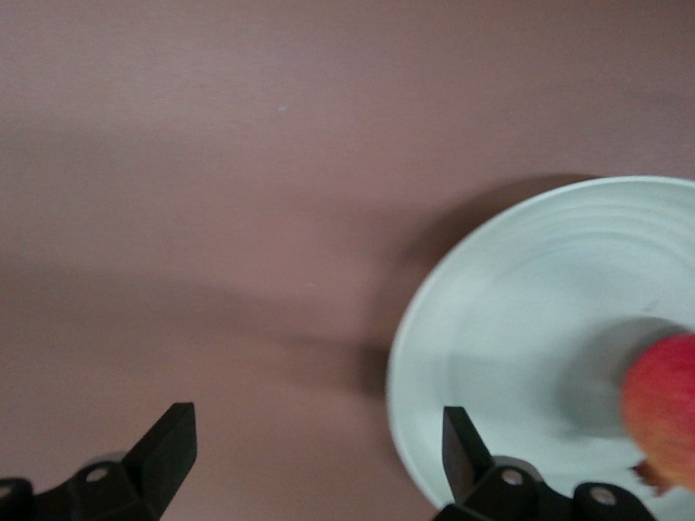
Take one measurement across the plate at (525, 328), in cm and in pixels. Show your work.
Real size ≈ 14.4 cm
Opposite edges: (393, 348), (643, 348)
Size in pixels = 643 - 393 = 250 px
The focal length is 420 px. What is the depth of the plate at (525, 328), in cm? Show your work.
Distance = focal length × real size / size in pixels = 420 × 14.4 / 250 = 24.2 cm
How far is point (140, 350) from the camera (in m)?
0.263
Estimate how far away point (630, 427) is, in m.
0.230
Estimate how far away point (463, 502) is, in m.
0.093
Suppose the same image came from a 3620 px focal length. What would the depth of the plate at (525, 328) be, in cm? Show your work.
Distance = focal length × real size / size in pixels = 3620 × 14.4 / 250 = 208.5 cm
